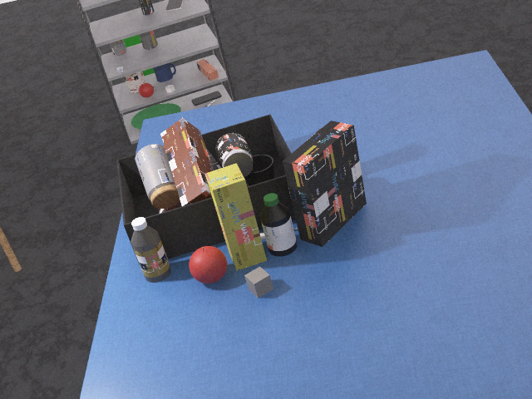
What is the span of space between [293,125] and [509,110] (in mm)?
566

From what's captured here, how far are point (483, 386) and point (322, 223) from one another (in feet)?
1.63

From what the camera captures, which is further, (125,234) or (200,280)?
(125,234)

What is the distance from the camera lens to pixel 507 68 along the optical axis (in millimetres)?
3331

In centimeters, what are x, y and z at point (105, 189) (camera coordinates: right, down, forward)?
(-68.9, -4.5, 319.7)

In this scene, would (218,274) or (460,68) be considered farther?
(460,68)

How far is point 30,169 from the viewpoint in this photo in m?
3.49

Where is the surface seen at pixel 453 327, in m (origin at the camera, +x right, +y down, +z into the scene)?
(0.333, 0.228, 1.317)

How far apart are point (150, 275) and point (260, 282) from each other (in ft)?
0.86

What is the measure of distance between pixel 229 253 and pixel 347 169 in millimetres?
315

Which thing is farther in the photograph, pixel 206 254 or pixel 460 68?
pixel 460 68

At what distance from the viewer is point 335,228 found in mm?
1601

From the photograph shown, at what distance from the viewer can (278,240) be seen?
5.117 feet

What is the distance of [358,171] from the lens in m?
1.62

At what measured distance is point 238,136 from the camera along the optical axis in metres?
1.74

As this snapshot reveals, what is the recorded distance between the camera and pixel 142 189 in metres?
1.89

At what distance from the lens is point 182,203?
1.62 m

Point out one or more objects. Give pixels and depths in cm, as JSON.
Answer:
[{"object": "box", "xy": [188, 161], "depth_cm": 166.4}]
